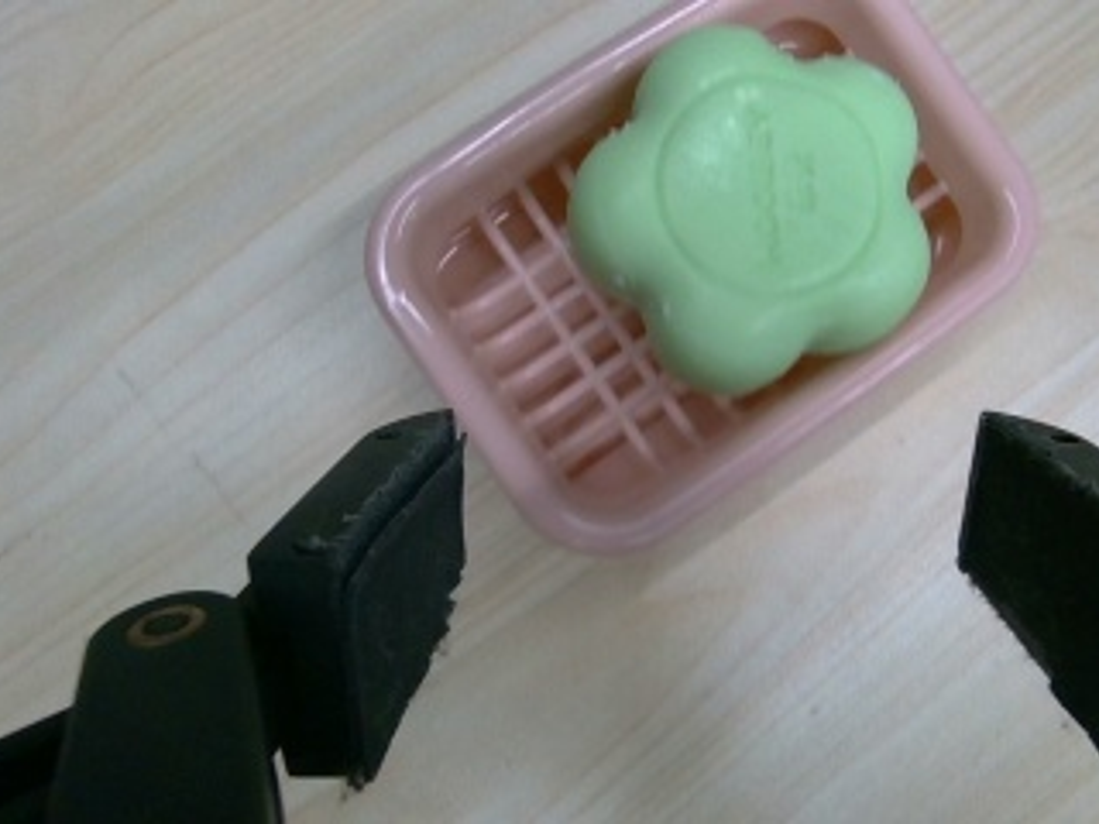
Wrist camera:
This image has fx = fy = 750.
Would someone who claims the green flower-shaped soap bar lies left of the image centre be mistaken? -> yes
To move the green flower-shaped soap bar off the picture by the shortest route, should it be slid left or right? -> right
